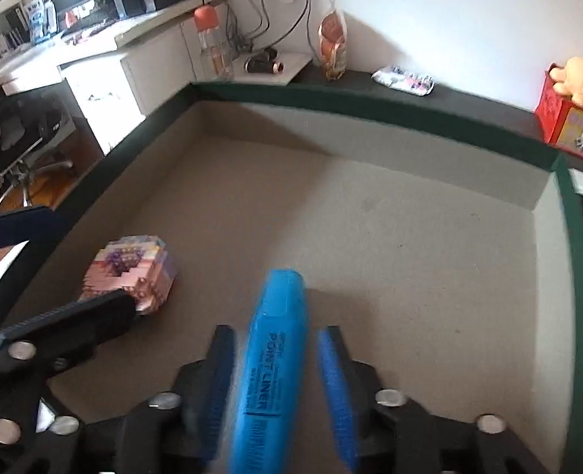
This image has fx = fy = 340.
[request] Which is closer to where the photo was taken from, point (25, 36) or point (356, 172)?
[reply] point (356, 172)
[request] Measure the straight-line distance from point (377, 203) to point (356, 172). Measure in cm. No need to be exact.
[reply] ~3 cm
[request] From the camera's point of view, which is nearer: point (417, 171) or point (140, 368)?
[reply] point (140, 368)
